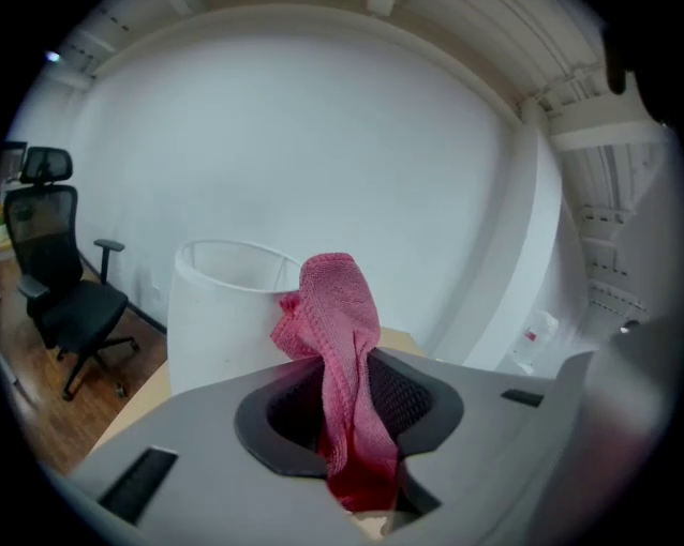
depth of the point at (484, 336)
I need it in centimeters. Approximately 78.3 centimeters
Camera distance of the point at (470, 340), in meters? Approximately 0.841 meters
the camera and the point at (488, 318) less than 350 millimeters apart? No
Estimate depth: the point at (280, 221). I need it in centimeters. Approximately 75.2 centimeters
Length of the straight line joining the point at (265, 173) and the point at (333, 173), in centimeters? Approximately 34.5 centimeters
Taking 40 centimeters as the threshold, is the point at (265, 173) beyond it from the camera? Yes
